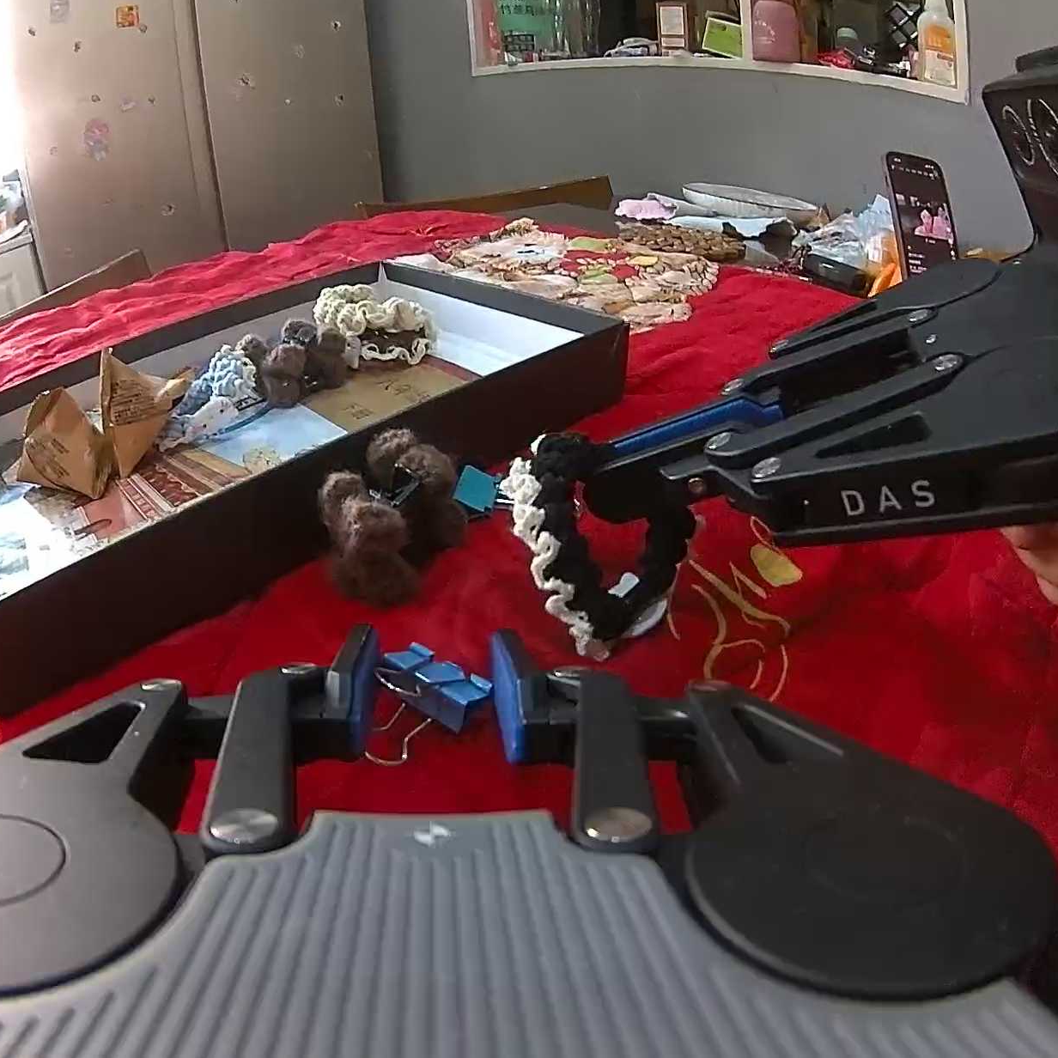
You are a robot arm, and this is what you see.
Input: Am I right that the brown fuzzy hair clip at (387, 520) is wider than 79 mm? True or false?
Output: false
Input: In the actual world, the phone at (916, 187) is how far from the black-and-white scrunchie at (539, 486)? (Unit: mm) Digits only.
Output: 546
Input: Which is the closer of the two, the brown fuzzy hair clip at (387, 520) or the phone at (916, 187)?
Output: brown fuzzy hair clip
